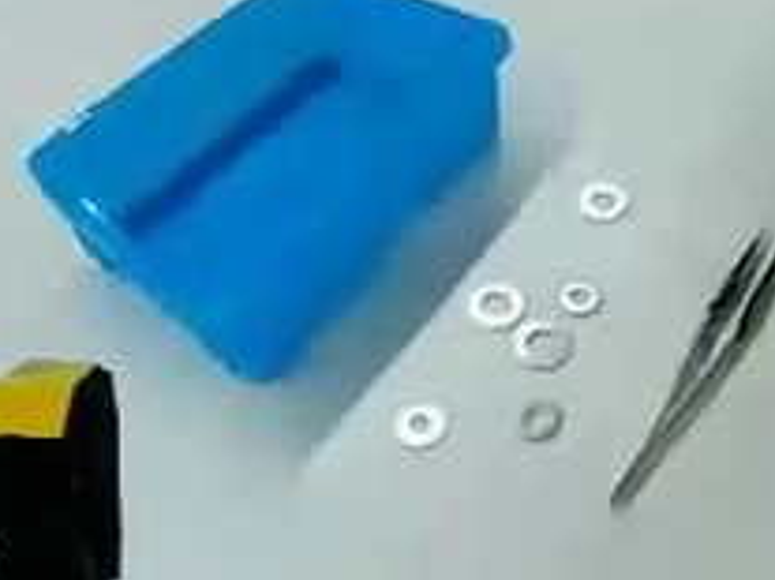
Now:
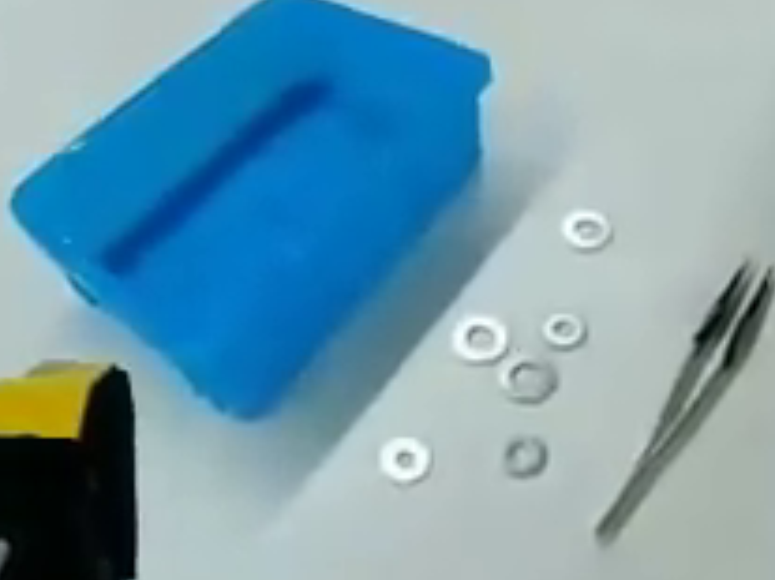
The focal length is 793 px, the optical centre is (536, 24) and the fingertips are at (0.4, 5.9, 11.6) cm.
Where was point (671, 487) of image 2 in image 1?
[685, 455]
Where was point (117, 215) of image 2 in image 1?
[134, 180]
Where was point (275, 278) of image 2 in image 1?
[290, 247]
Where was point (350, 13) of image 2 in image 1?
out of view
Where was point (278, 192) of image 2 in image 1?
[294, 163]
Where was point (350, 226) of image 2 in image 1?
[367, 187]
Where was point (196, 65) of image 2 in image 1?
[216, 35]
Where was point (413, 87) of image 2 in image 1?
[431, 59]
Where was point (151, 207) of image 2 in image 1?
[168, 175]
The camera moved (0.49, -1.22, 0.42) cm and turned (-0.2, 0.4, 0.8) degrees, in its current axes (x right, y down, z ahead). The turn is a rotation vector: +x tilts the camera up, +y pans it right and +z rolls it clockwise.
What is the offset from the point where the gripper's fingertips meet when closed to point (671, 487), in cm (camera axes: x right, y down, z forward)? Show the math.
Match in image 1: (685, 455)
Lens distortion: too large to triangulate
Depth ≈ 21.6 cm
Right of the camera ≈ 4.2 cm
Down from the camera ≈ 14.6 cm
Offset = (right, down, depth) - fingertips = (4.2, 14.6, 21.6) - (0.4, 5.9, 11.6) = (3.8, 8.7, 10.0) cm
If I closed now, would that point be between the fingertips? no
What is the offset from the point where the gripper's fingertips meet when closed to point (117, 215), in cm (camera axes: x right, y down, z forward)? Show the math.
Match in image 1: (134, 180)
Lens distortion: too large to triangulate
Depth ≈ 29.1 cm
Right of the camera ≈ -17.4 cm
Down from the camera ≈ 8.0 cm
Offset = (right, down, depth) - fingertips = (-17.4, 8.0, 29.1) - (0.4, 5.9, 11.6) = (-17.8, 2.1, 17.5) cm
If I closed now, would that point be between the fingertips? no
